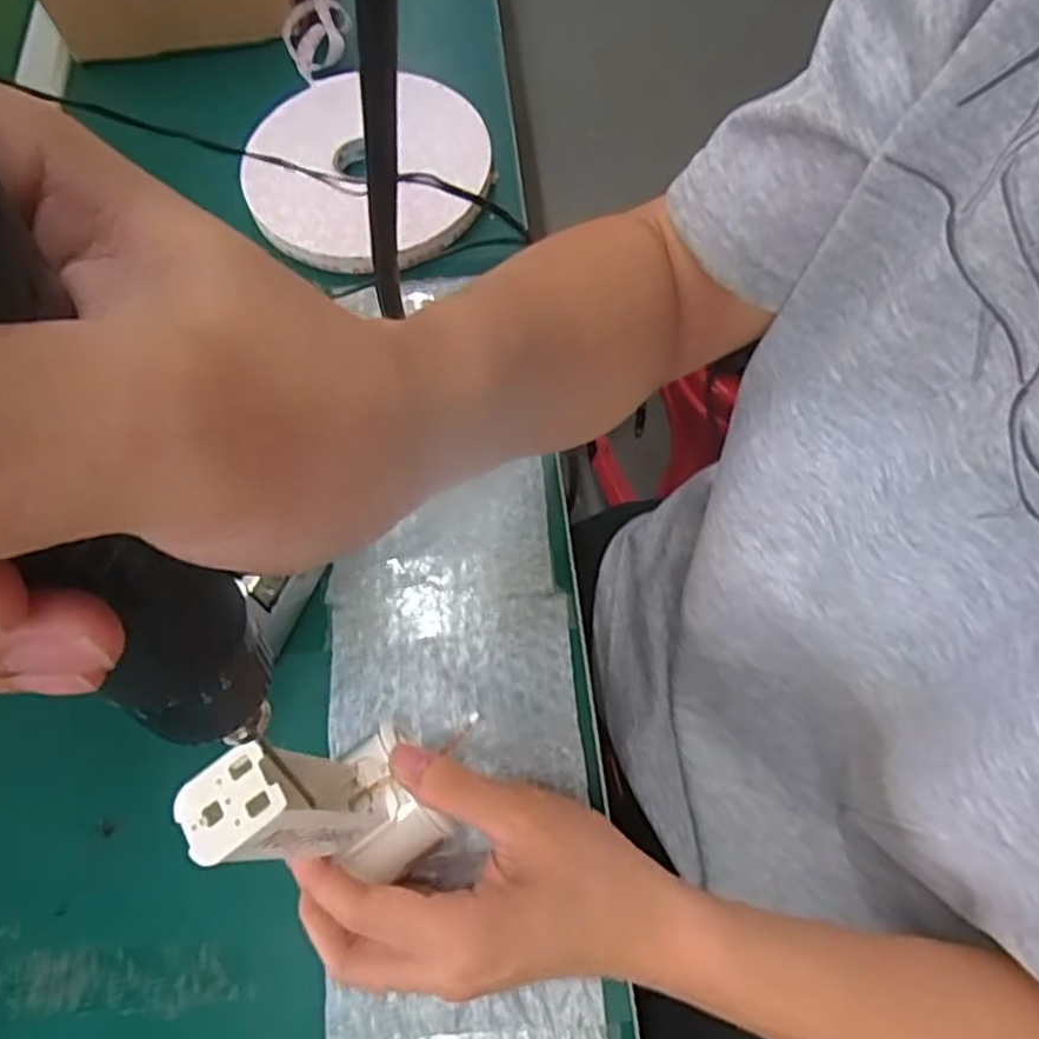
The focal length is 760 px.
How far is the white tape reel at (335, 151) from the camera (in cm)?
52.8
